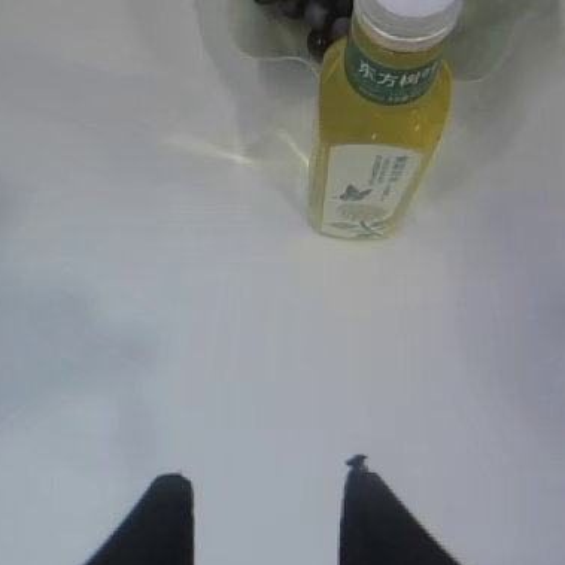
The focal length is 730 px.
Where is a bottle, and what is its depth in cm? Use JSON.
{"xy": [386, 75], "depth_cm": 30.3}
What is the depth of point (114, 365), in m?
0.449
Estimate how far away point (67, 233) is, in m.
0.469
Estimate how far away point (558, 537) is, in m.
0.420
